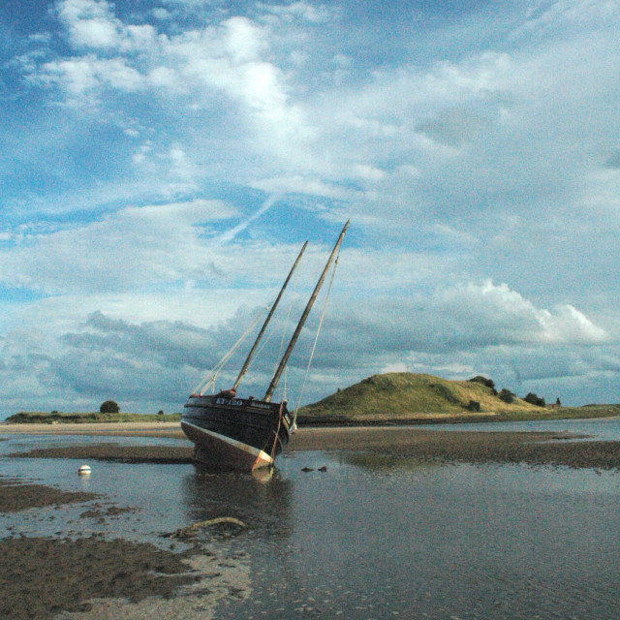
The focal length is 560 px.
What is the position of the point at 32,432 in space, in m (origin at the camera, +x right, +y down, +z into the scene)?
(-35.76, 15.79, 72.00)

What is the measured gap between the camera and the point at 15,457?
3709 centimetres

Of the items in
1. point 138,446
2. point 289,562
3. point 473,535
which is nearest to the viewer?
point 289,562

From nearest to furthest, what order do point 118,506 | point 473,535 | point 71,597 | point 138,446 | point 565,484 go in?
point 71,597
point 473,535
point 118,506
point 565,484
point 138,446

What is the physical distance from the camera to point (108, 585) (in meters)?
10.7

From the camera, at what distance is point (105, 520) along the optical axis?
16.6 m

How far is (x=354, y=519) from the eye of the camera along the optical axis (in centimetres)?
1727

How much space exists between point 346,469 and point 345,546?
55.9ft

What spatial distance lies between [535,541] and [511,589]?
416 centimetres

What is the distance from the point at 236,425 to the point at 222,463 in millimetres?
2904

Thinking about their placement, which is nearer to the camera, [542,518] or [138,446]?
[542,518]

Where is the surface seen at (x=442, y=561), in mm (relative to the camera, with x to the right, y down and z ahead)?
(3012, 5725, 12727)

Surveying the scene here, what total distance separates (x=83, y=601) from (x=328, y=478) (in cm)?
1822

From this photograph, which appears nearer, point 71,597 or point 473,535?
point 71,597

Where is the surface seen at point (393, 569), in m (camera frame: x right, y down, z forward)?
(1.82, 5.64, 12.16)

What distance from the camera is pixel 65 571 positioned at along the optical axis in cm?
1139

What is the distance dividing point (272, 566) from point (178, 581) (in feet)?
7.38

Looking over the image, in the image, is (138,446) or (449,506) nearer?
(449,506)

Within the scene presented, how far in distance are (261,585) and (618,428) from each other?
76966 mm

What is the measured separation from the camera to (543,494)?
21.4m

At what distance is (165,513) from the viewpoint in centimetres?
1798

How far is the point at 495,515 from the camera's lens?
57.9 feet

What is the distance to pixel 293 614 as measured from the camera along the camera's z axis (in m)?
9.51
